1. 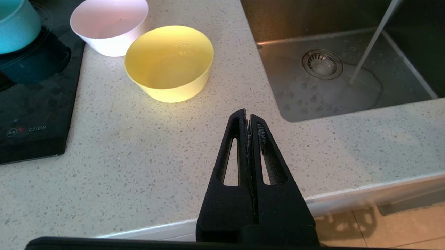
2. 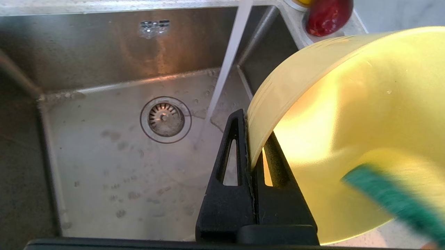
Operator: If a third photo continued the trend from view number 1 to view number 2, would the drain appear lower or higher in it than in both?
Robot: lower
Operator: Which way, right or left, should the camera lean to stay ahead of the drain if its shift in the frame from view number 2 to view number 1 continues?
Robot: right
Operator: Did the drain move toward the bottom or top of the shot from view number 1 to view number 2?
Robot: bottom
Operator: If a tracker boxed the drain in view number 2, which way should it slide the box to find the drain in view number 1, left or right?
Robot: right
